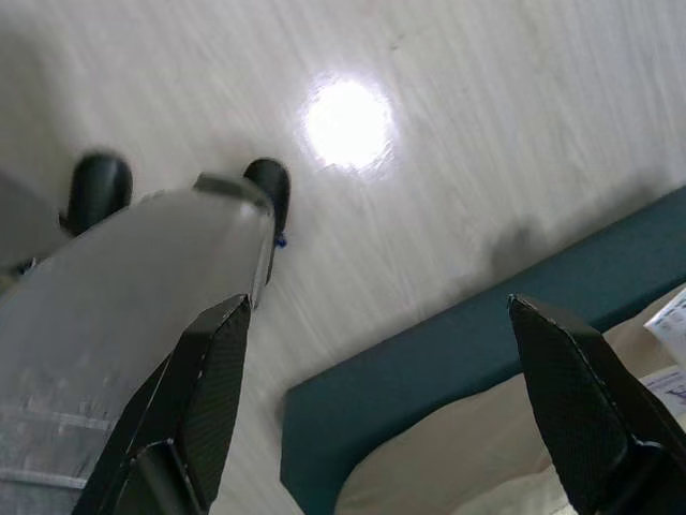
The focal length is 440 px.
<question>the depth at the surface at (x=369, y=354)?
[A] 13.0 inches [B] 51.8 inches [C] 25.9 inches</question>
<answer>[C]</answer>
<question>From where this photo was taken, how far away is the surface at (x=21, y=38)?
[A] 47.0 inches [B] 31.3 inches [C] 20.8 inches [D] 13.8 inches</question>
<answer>[C]</answer>
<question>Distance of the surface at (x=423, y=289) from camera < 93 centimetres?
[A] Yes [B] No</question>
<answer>[A]</answer>
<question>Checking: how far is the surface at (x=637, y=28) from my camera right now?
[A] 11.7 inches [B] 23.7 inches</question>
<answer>[B]</answer>
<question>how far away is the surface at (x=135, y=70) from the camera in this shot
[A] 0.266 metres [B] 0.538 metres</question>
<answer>[B]</answer>
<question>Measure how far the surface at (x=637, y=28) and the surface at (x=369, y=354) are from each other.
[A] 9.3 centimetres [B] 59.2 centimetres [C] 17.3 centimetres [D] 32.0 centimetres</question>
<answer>[B]</answer>
